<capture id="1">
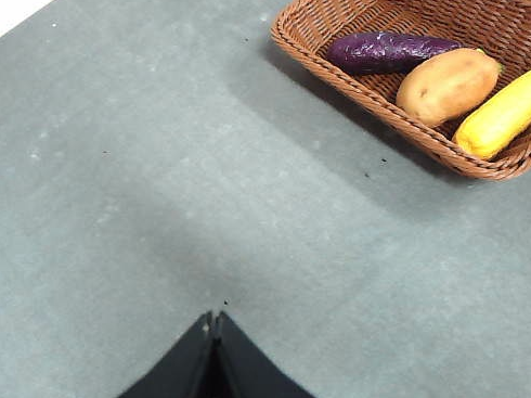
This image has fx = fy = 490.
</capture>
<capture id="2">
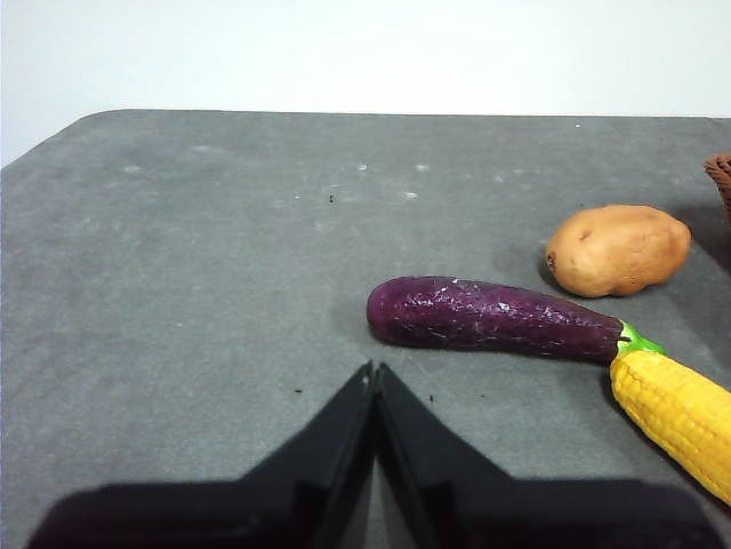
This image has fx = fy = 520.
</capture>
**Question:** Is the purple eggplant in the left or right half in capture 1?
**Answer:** Right

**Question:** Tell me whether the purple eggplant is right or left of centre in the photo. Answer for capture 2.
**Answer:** Right

